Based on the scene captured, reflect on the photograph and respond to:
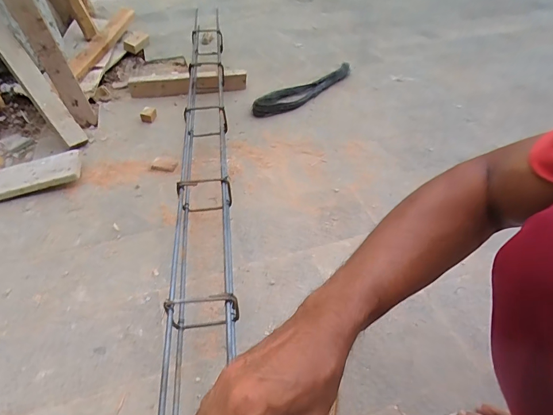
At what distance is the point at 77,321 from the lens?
1.975 feet

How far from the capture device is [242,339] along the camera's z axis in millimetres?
573

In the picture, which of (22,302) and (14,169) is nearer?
(22,302)

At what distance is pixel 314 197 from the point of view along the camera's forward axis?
81.4 cm

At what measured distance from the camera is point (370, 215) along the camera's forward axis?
0.78m

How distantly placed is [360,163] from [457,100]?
56.5 cm

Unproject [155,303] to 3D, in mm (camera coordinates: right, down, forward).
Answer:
(-216, 172, 624)

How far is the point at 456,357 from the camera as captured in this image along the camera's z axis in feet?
1.84

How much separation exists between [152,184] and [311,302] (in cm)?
65.0

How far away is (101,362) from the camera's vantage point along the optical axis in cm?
54.8

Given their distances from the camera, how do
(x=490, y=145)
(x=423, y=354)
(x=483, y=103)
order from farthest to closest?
(x=483, y=103)
(x=490, y=145)
(x=423, y=354)

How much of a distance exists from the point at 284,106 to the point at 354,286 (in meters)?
0.86

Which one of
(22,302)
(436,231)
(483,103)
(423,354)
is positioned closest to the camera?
(436,231)

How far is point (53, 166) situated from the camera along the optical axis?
0.82 meters

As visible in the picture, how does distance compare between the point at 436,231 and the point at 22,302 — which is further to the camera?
the point at 22,302

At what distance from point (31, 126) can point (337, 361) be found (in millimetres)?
1170

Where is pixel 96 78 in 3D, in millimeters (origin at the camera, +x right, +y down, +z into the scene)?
(-616, -441, 1195)

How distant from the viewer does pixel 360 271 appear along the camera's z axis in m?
0.30

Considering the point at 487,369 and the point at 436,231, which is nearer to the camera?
the point at 436,231

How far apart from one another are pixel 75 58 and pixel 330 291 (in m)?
1.35

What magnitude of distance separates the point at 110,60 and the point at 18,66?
0.49 m

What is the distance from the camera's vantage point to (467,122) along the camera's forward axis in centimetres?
109.3

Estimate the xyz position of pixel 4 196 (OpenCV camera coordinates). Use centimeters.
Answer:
(-60.9, -2.5, 78.2)
